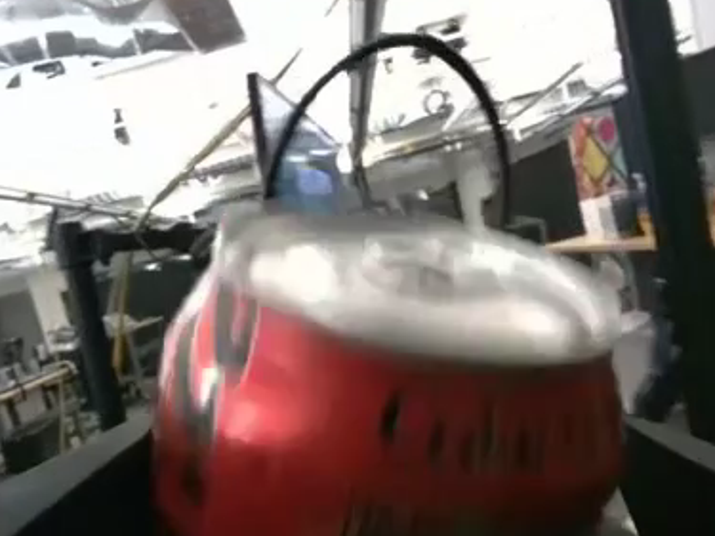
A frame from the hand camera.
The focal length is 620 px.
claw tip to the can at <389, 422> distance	4.1 cm
